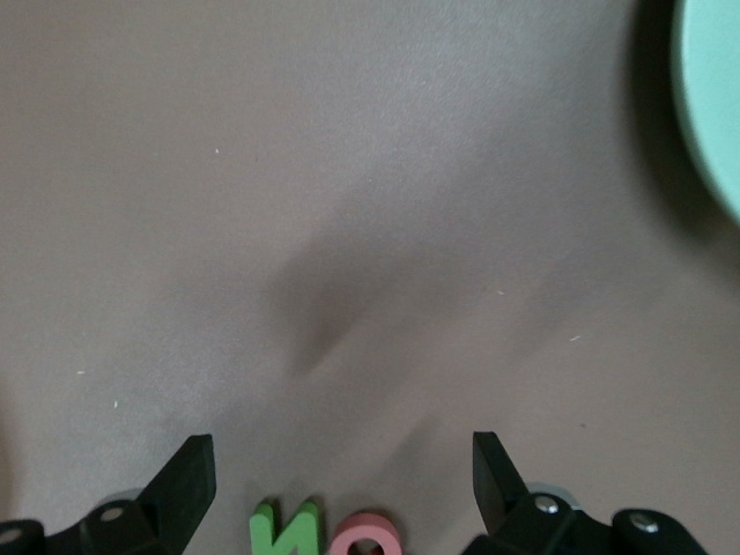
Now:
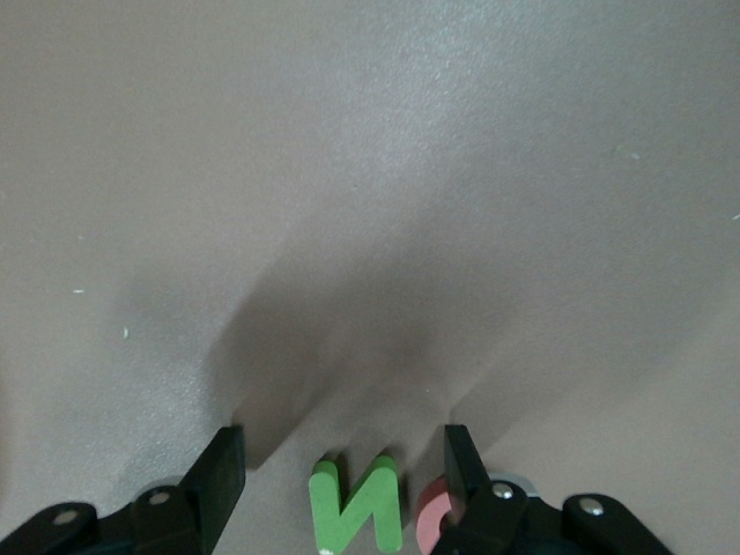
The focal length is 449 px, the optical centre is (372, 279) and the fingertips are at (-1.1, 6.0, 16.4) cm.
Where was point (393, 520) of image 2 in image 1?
[312, 551]
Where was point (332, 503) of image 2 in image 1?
[266, 537]
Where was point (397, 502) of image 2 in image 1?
[315, 538]
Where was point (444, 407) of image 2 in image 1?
[355, 468]
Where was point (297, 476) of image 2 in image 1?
[242, 515]
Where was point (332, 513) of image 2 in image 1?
[266, 545]
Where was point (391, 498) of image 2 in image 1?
[311, 535]
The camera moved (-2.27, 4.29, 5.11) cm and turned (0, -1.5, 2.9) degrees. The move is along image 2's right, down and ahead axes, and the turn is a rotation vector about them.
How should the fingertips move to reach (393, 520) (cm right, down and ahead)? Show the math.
Match in image 1: (312, 551)
Lens distortion: small
Without the rotation = (312, 551) rotated by (0, 1.5, -2.9) degrees = (338, 553)
Disparity in x = 338 − 393 = -55 px
Pixels from centre = 338 − 372 = -34 px
Depth = (focal length × move right − pixels from centre × move ahead) / disparity = (449 × (-2.27) − (-34) × 5.11) / (-55) = (-1019.23 − (-173.74)) / (-55) = -845.49 / (-55) = 15.4 cm
Right of the camera = (x − centre x) × depth / focal length = (393 − 372) × 15.4 / 449 = 0.7 cm
Down from the camera = (y − centre y) × depth / focal length = (520 − 279) × 15.4 / 449 = 8.3 cm
From the fingertips = (right, down, depth) − fingertips = (0.7, 8.3, 15.4) − (-1.1, 6.0, 16.4) = (1.8, 2.3, -1.0) cm
Between the fingers? no
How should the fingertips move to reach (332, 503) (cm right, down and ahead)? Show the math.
Match in image 1: (266, 537)
Lens distortion: small
Without the rotation = (266, 537) rotated by (0, 1.5, -2.9) degrees = (291, 540)
Disparity in x = 291 − 332 = -41 px
Pixels from centre = 291 − 372 = -81 px
Depth = (focal length × move right − pixels from centre × move ahead) / disparity = (449 × (-2.27) − (-81) × 5.11) / (-41) = (-1019.23 − (-413.91)) / (-41) = -605.32 / (-41) = 14.8 cm
Right of the camera = (x − centre x) × depth / focal length = (332 − 372) × 14.8 / 449 = -1.3 cm
Down from the camera = (y − centre y) × depth / focal length = (503 − 279) × 14.8 / 449 = 7.4 cm
From the fingertips = (right, down, depth) − fingertips = (-1.3, 7.4, 14.8) − (-1.1, 6.0, 16.4) = (-0.2, 1.4, -1.6) cm
Between the fingers? maybe
